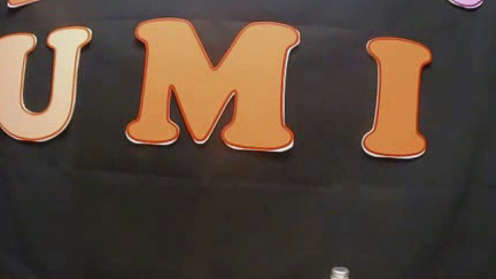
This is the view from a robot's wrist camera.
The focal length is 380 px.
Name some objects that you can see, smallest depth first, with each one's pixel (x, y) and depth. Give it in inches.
orange letter: [252, 71], 31.2 in
orange letter: [394, 133], 31.9 in

